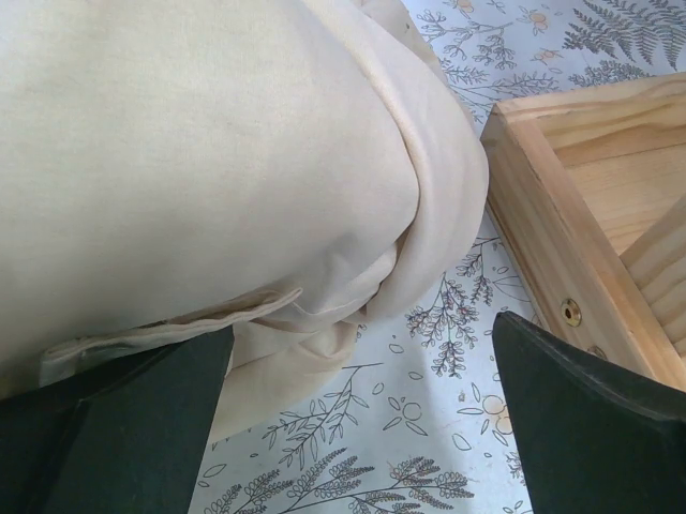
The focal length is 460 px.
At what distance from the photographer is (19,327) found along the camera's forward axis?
8.2cm

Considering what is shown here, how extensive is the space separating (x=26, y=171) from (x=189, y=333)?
0.163 ft

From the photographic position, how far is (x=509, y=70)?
31.5 centimetres

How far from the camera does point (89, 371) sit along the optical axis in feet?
0.317

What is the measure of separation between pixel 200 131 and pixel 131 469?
6.5cm

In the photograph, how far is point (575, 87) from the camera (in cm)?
30.9

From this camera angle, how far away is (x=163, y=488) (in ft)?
0.333

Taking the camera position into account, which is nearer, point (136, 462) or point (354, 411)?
point (136, 462)

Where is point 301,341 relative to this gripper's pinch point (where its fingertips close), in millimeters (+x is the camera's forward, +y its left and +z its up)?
(40, 24, -14)

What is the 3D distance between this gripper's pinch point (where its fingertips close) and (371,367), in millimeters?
70

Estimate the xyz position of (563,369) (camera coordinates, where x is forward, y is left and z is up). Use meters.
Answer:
(0.094, -0.047, -0.024)

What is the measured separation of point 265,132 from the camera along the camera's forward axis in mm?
90

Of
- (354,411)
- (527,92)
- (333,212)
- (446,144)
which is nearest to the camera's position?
(333,212)

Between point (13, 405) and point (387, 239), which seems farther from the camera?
point (387, 239)

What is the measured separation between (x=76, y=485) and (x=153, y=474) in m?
0.027

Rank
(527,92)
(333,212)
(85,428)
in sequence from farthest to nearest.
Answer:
(527,92)
(333,212)
(85,428)

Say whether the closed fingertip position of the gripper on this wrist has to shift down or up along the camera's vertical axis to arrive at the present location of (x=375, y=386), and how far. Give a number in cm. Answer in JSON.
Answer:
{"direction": "down", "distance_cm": 3.8}

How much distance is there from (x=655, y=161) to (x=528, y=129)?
11.4 centimetres

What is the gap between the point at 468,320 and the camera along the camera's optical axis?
0.225m

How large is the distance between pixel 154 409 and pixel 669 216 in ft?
0.580

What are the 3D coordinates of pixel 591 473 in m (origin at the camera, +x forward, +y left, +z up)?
(0.083, -0.047, -0.041)

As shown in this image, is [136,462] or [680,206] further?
[680,206]

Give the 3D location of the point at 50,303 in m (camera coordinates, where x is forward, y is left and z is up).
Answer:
(0.082, 0.050, -0.008)

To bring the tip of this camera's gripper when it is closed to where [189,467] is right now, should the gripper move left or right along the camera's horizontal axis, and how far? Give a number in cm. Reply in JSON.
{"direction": "left", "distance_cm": 4.5}

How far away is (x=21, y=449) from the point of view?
6.2 cm

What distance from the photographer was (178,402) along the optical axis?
0.109 meters

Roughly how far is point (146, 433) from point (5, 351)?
0.096 feet
